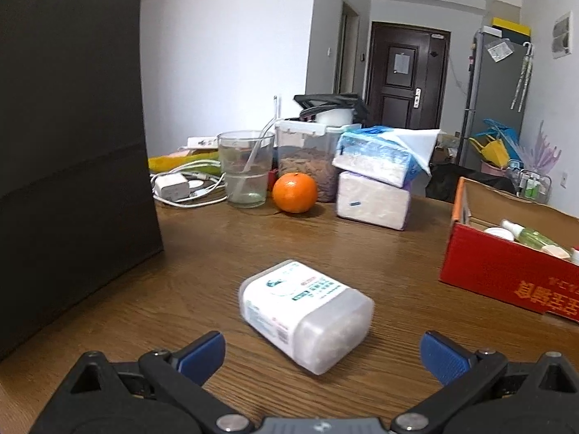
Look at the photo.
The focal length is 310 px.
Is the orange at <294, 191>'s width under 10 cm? yes
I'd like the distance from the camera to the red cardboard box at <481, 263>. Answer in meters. 0.283 m
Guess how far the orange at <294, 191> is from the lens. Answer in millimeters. 415 mm
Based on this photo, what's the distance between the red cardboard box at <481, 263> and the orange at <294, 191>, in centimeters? 25.9 cm
